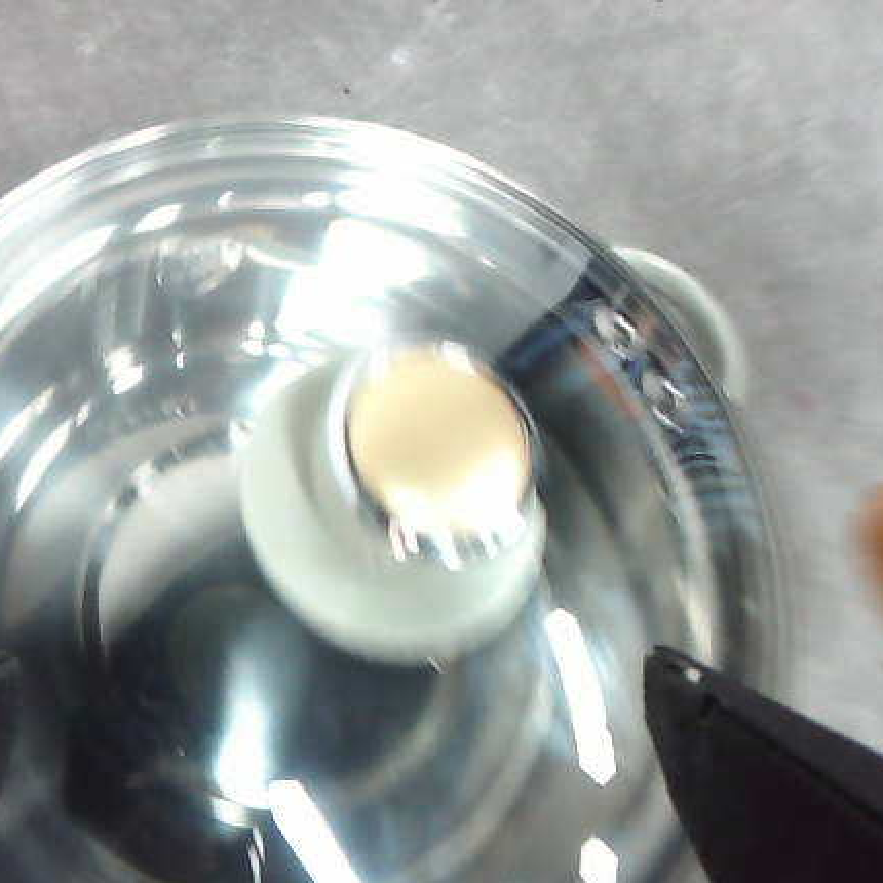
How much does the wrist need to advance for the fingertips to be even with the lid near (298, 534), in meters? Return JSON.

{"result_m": 0.060}

